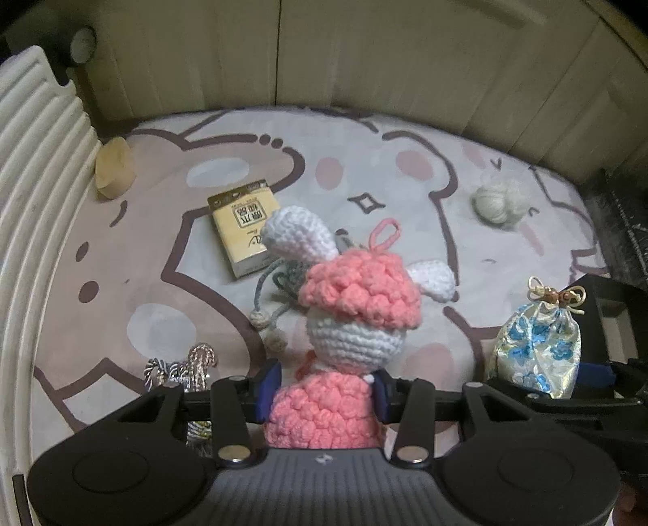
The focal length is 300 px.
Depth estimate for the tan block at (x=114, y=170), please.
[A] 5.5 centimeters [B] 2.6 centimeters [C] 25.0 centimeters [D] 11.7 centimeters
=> C
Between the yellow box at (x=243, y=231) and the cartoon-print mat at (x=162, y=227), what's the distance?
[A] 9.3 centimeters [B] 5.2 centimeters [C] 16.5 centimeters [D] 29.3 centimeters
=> A
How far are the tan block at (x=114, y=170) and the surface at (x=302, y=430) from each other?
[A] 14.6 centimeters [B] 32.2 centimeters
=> B
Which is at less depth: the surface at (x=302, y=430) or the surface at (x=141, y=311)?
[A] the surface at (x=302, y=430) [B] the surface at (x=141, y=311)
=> A
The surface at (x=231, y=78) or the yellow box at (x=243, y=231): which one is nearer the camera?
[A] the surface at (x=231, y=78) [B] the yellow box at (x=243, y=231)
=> B
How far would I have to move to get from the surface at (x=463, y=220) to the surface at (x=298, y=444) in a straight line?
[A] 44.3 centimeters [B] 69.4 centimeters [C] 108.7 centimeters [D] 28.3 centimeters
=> D
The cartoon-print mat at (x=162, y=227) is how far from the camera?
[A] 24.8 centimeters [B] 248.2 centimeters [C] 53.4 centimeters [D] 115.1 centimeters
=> A
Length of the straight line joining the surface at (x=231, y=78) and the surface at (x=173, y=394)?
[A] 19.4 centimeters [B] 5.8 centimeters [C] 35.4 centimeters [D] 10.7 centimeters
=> C
